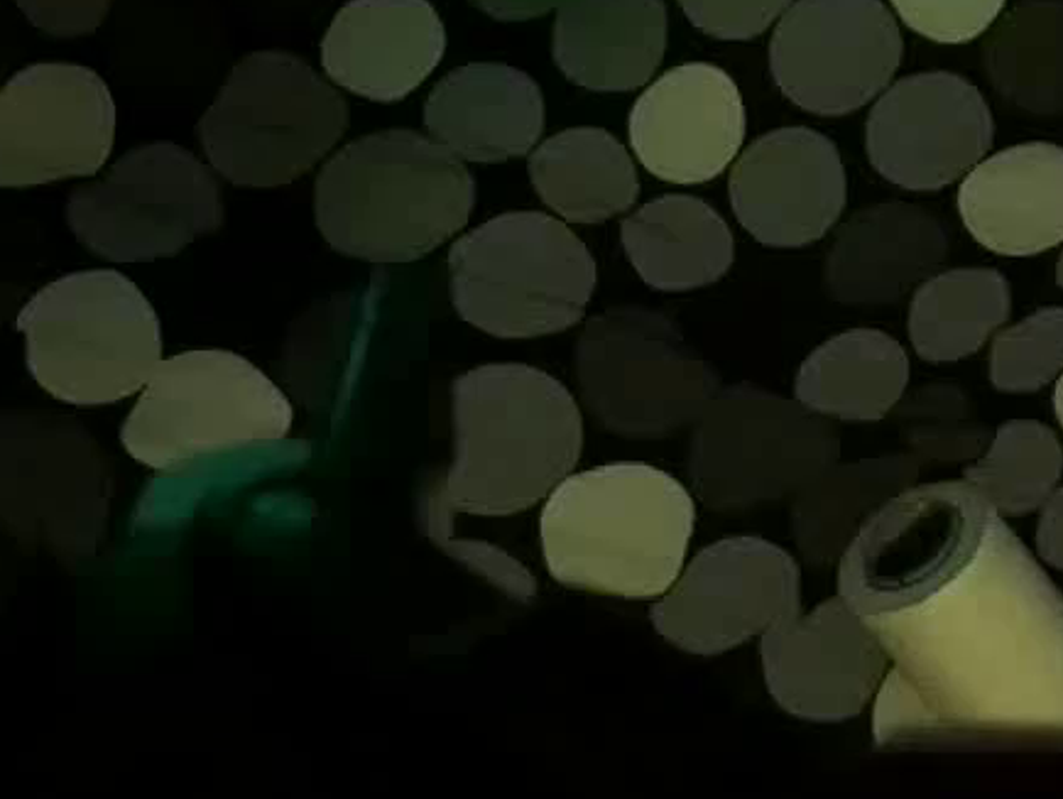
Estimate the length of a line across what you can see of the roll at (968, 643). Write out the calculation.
Actual size ≈ 6.3 cm
Opposite edges: (911, 687), (1052, 581)
Size in pixels = √((1052 − 911)² + (687 − 581)²) = 176 px
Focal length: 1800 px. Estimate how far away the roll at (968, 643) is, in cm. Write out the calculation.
Depth = focal length × actual size / size in pixels = 1800 × 6.3 / 176 = 64.4 cm
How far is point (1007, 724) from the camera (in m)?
0.63
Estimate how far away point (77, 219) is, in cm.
59.6
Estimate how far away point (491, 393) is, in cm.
61.9
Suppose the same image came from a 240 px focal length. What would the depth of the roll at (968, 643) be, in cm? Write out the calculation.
Depth = focal length × actual size / size in pixels = 240 × 6.3 / 176 = 8.6 cm
